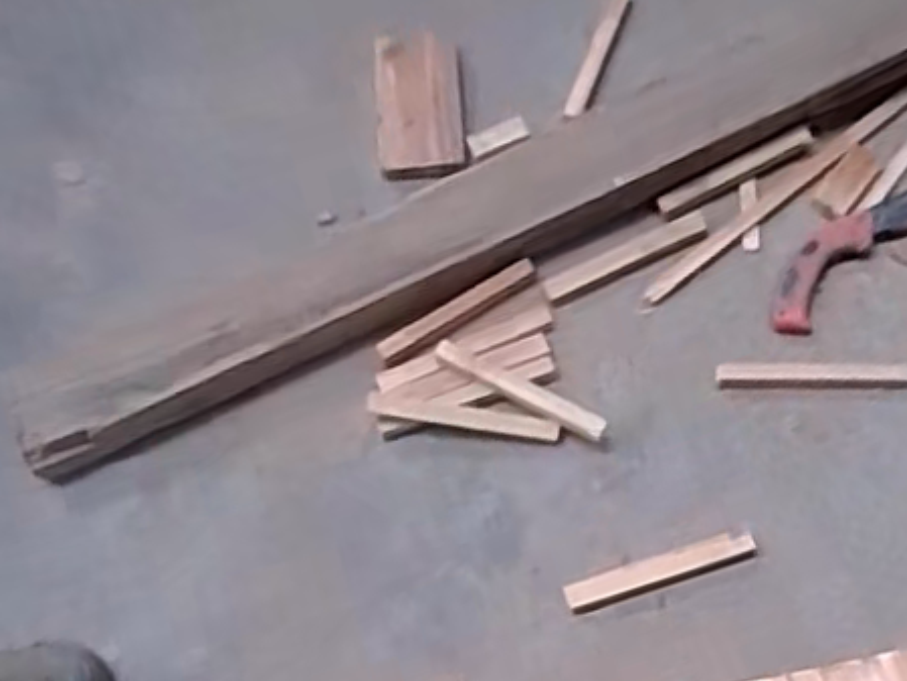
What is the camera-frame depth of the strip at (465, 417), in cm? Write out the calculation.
Opposite edges: (368, 404), (561, 431)
Real size across the view ≈ 18.3 cm
Size in pixels = sqrt((561 - 368)^2 + (431 - 404)^2) = 195 px
Focal length ≈ 1130 px
Depth = focal length * real size / size in pixels = 1130 * 18.3 / 195 = 106.0 cm
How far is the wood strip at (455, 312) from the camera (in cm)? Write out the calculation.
Opposite edges: (379, 359), (534, 265)
Real size across the view ≈ 17.5 cm
Size in pixels = sqrt((534 - 379)^2 + (359 - 265)^2) = 181 px
Depth = focal length * real size / size in pixels = 1130 * 17.5 / 181 = 109.3 cm
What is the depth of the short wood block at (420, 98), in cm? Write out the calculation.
Opposite edges: (420, 33), (433, 178)
Real size across the view ≈ 15.2 cm
Size in pixels = sqrt((433 - 420)^2 + (178 - 33)^2) = 146 px
Depth = focal length * real size / size in pixels = 1130 * 15.2 / 146 = 117.6 cm
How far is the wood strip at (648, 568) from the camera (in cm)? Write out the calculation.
Opposite edges: (565, 601), (754, 538)
Real size across the view ≈ 17.8 cm
Size in pixels = sqrt((754 - 565)^2 + (601 - 538)^2) = 199 px
Depth = focal length * real size / size in pixels = 1130 * 17.8 / 199 = 101.1 cm
